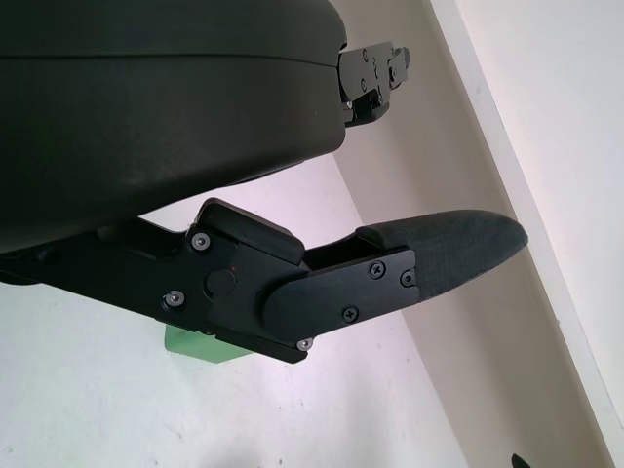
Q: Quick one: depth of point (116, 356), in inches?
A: About 7.3 inches
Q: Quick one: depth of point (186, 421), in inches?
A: About 8.1 inches
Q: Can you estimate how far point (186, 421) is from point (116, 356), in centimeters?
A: About 5.4 centimeters
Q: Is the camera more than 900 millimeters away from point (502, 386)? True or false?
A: False
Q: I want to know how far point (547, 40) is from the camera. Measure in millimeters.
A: About 497 millimeters
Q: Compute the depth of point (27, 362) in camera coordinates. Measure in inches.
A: About 6.1 inches
